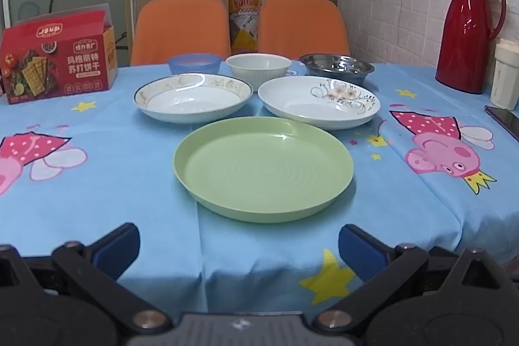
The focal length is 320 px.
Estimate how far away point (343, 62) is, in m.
0.58
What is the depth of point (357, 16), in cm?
130.2
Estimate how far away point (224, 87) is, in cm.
50.8
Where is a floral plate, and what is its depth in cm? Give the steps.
Location: (329, 104)
Edges: (260, 87), (374, 115)
Size in the image = √((374 - 260)² + (115 - 87)²) = 117 px
Actual size ≈ 17.1 cm
Depth = focal length · actual size / size in the image = 320 · 17.1 / 117 = 46.8 cm
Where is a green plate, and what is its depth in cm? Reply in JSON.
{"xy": [249, 169], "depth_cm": 32.3}
